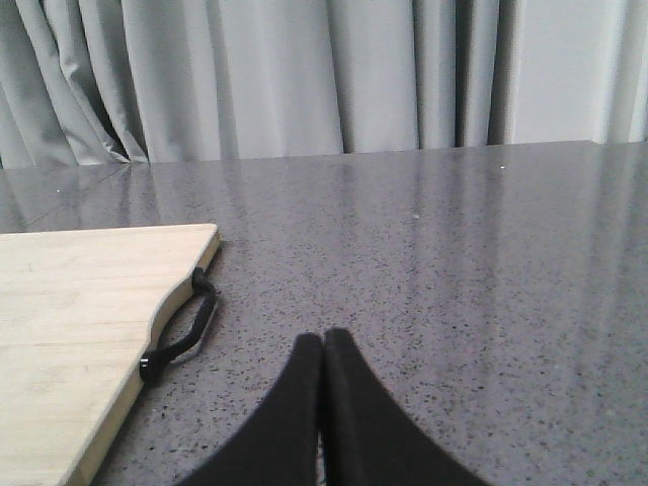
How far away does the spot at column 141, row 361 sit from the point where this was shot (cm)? I'd estimate 25.8 cm.
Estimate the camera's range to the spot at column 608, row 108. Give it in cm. Looks like 68.5 cm.
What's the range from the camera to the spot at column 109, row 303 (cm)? About 31.4 cm from the camera.
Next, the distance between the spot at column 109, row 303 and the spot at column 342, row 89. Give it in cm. approx 51.2 cm
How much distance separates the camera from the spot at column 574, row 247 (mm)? Approximately 392 mm.
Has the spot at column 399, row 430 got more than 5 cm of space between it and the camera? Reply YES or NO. YES.
